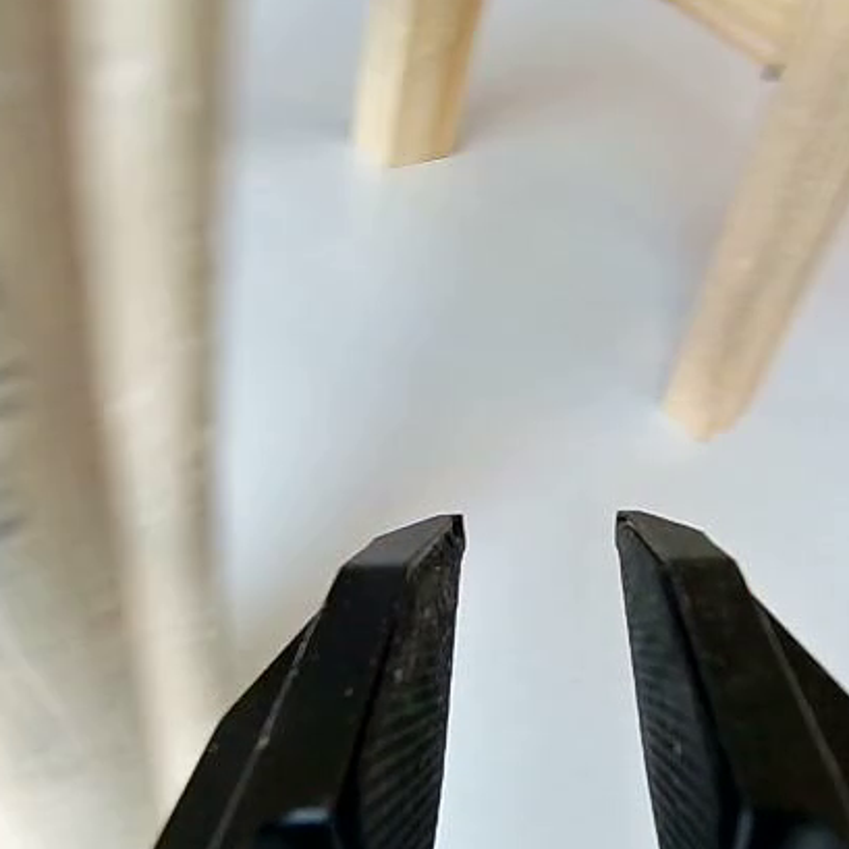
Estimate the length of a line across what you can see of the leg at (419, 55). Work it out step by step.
Real span ≈ 4.3 cm
Edge pixels: (366, 48), (469, 63)
Apparent span = √((469 - 366)² + (63 - 48)²) = 104 px
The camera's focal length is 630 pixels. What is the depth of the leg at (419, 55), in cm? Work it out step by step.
Distance from the camera = focal length × real span / apparent span = 630 × 4.3 / 104 = 26.0 cm
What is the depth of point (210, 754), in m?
0.06
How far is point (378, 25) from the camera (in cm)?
25.8
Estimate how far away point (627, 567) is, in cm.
9.1
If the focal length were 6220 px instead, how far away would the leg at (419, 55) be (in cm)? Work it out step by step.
Distance from the camera = focal length × real span / apparent span = 6220 × 4.3 / 104 = 257.2 cm
